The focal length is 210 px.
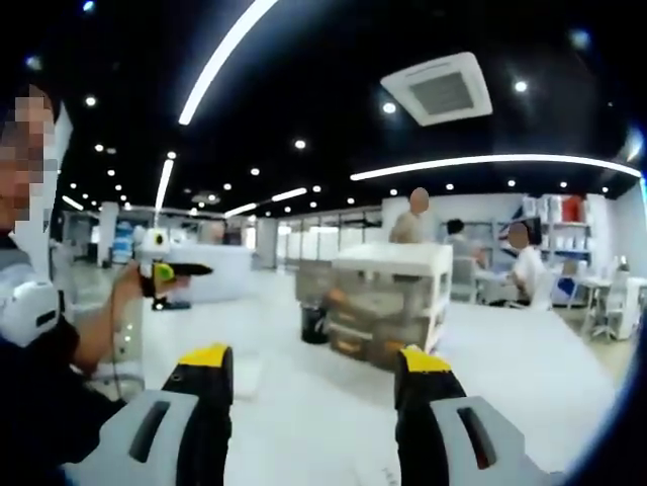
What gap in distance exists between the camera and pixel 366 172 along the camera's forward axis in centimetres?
380.1

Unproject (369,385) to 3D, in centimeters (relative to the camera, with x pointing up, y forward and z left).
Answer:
(-23.9, 32.0, -9.1)

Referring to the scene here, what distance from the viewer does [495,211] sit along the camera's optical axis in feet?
11.29

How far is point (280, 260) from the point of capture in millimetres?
5394

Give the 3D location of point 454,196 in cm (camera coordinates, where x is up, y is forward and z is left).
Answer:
(124.5, 412.2, -313.8)

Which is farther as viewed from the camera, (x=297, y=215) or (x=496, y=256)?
(x=297, y=215)

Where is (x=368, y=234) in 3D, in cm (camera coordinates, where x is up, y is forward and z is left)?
(40.3, 513.8, -122.3)

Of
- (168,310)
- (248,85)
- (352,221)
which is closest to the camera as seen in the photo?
(168,310)

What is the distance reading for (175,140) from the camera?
2.62 meters

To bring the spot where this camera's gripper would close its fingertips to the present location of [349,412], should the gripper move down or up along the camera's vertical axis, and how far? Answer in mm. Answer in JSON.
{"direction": "down", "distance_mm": 183}

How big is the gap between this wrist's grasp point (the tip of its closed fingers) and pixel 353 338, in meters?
0.32

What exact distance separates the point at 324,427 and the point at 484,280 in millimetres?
2559

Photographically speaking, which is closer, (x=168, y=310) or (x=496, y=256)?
(x=168, y=310)

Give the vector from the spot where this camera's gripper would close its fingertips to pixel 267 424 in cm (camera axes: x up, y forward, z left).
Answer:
(-17.9, 8.6, 8.0)

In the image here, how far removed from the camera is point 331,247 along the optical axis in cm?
518.8

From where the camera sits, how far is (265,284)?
4.478 ft

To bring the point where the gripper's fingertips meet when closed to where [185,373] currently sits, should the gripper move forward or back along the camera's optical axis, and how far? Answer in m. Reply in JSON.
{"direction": "back", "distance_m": 0.056}

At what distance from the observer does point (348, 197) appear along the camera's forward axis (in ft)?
17.22

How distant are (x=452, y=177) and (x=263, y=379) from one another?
15.998 ft

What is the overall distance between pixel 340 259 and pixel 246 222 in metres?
5.35

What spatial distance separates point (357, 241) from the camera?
205.47 inches

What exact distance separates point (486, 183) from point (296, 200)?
469.7 centimetres

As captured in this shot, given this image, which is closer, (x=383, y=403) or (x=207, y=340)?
(x=383, y=403)

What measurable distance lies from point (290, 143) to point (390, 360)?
135.97 inches

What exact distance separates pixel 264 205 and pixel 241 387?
540.2 cm

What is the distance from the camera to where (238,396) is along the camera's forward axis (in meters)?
0.27

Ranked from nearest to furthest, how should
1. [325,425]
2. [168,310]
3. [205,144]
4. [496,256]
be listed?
[325,425], [168,310], [205,144], [496,256]
